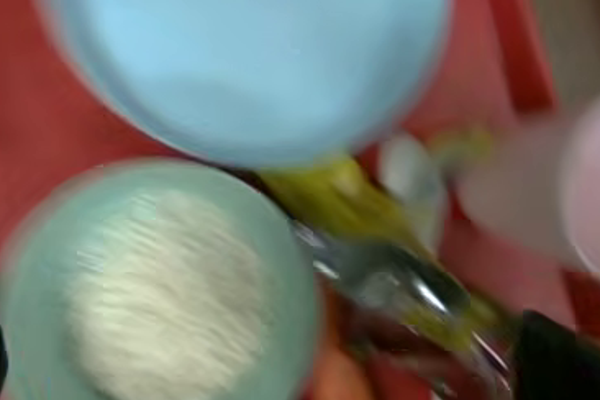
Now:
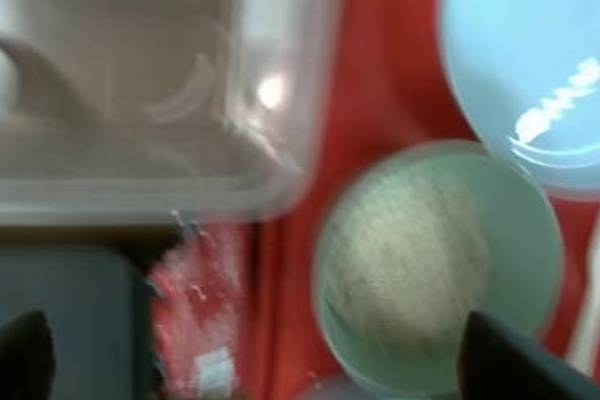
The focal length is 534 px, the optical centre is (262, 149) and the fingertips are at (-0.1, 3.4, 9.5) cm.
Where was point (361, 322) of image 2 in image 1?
[135, 397]
